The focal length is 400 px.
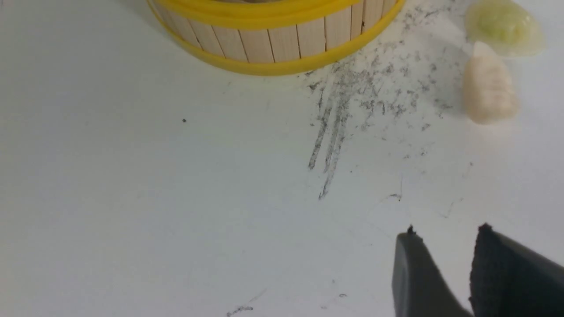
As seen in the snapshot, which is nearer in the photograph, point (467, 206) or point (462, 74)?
point (467, 206)

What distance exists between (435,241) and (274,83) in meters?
0.162

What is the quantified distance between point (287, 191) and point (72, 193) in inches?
6.37

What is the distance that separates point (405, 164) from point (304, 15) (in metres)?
0.118

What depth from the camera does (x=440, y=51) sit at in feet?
0.974

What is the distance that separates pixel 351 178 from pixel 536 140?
12.3 centimetres

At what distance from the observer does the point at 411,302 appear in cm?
8.2

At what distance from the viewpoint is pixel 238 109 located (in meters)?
0.304

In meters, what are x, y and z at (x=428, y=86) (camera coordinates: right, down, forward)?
(0.099, -0.057, 0.288)

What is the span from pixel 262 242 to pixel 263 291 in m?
0.031

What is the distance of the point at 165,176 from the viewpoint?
0.293 m

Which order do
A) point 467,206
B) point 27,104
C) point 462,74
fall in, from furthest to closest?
point 27,104 → point 462,74 → point 467,206

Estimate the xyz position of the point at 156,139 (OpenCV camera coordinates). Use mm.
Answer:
(-101, -20, 304)

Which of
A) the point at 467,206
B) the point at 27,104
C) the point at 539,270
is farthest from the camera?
the point at 27,104

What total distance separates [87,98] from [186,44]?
93 millimetres

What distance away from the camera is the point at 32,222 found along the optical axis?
11.61 inches

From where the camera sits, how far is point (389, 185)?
0.879 ft

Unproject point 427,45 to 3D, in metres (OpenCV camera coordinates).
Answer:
(0.102, -0.091, 0.300)

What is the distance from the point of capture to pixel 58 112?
324mm

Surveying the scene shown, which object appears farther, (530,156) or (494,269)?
(530,156)

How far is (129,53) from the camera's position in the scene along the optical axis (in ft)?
1.100

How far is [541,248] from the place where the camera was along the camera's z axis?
24.2 cm

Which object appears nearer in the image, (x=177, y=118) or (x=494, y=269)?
(x=494, y=269)
